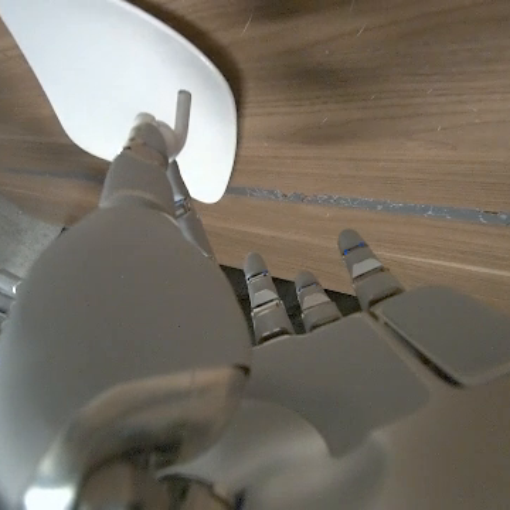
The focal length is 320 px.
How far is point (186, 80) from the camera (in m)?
0.249
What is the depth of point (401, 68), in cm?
20.0
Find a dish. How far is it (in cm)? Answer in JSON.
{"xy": [114, 64], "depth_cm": 27.0}
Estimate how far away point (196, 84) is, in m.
0.248
